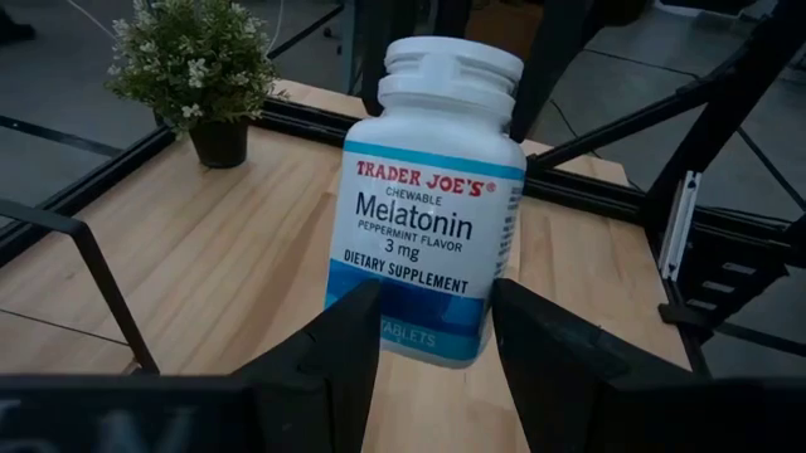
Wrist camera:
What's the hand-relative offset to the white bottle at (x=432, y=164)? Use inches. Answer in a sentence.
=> The arm brings its fingertips to the white bottle at (x=432, y=164) by translating the gripper 0.1 in left, 1.4 in up and 0.1 in forward.
